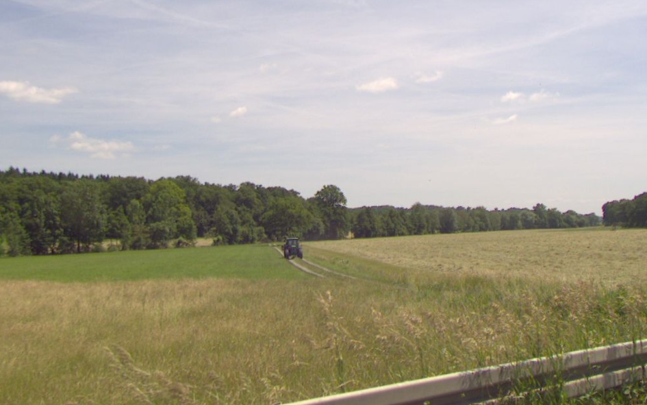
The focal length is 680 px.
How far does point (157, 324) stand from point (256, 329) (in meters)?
4.67

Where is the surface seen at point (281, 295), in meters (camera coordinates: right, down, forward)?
(-1.97, 4.26, 32.06)

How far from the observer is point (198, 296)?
3303cm

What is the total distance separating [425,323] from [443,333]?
1.52 metres

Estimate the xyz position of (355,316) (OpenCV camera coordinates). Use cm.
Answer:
(121, 418, 2597)

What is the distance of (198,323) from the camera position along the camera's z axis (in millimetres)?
24843

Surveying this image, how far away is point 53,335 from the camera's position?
2228 centimetres

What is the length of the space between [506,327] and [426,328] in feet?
12.6

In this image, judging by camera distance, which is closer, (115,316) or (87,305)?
(115,316)

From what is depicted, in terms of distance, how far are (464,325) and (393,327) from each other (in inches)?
84.7

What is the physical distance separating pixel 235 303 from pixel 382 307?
633 cm

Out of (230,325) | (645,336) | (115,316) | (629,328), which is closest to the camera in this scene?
(645,336)

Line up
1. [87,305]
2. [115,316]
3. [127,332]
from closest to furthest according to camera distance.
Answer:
[127,332] → [115,316] → [87,305]

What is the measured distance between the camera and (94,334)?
22.4 meters

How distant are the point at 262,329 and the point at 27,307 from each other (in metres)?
14.1

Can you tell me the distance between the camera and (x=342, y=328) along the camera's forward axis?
22763 mm

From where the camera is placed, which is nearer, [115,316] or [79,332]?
[79,332]

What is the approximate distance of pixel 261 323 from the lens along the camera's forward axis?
23.3 metres

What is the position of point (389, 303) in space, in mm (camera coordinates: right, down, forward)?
(2783, 4112, 28796)

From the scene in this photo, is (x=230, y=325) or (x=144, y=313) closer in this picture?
(x=230, y=325)

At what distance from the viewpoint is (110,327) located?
22975 millimetres

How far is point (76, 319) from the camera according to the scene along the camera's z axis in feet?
82.4

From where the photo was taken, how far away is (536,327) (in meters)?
18.5
